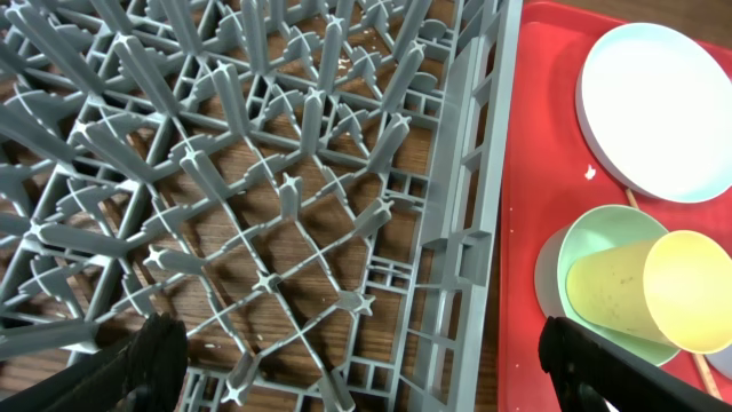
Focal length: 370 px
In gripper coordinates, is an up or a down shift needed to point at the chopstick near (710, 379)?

Down

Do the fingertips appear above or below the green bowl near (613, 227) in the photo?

Below

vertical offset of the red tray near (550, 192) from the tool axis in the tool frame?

61 millimetres down

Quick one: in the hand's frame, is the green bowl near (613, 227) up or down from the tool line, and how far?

74 millimetres down

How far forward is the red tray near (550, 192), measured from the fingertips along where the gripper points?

231 millimetres

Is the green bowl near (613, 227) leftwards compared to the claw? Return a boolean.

False

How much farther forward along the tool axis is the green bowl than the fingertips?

192 millimetres

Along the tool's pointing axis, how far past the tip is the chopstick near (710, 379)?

149 millimetres

